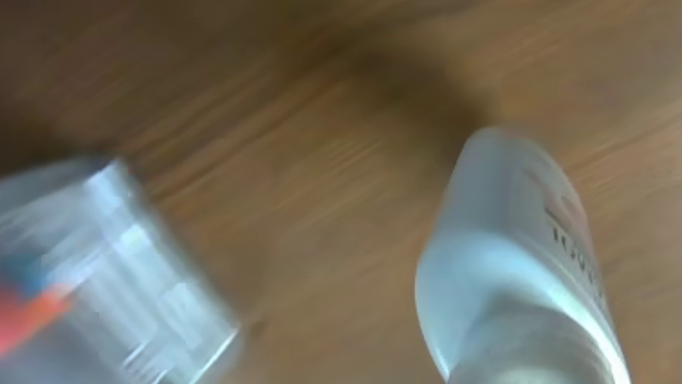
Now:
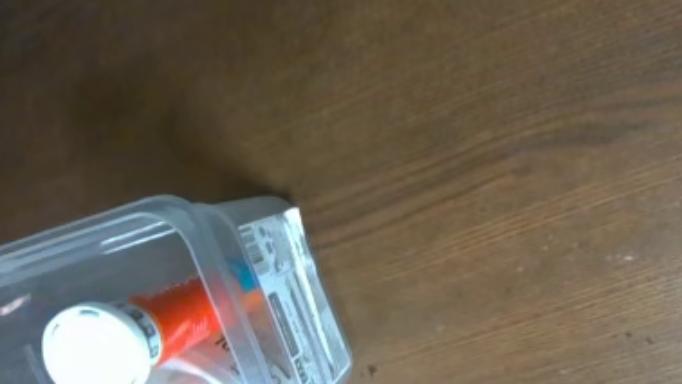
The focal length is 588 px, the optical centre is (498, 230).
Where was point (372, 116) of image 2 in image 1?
[167, 23]
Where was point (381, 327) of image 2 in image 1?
[257, 279]
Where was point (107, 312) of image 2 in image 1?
out of view
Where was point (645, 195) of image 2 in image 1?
[531, 72]
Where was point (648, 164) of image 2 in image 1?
[528, 30]
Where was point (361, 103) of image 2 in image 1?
[148, 8]
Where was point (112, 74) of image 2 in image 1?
out of view
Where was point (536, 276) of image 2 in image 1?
[419, 195]
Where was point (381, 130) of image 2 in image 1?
[184, 41]
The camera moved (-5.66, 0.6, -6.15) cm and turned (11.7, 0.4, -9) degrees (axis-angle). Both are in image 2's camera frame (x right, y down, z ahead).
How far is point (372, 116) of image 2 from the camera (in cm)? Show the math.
Match in image 1: (167, 23)
Lens distortion: small
Without the rotation = (167, 23) rotated by (-11.7, -0.4, 9) degrees = (206, 104)
Parallax in x = 206 - 372 = -166 px
Pixels from centre = 206 - 498 = -292 px
Depth = (focal length * move right - pixels from centre * move ahead) / parallax = (588 * (-5.66) - (-292) * (-6.15)) / (-166) = (-3328.08 - 1795.8) / (-166) = -5123.88 / (-166) = 30.9 cm
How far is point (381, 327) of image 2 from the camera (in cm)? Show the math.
Match in image 1: (257, 279)
Lens distortion: small
Without the rotation = (257, 279) rotated by (-11.7, -0.4, 9) degrees = (230, 363)
Parallax in x = 230 - 381 = -151 px
Pixels from centre = 230 - 498 = -268 px
Depth = (focal length * move right - pixels from centre * move ahead) / parallax = (588 * (-5.66) - (-268) * (-6.15)) / (-151) = (-3328.08 - 1648.2) / (-151) = -4976.28 / (-151) = 33.0 cm
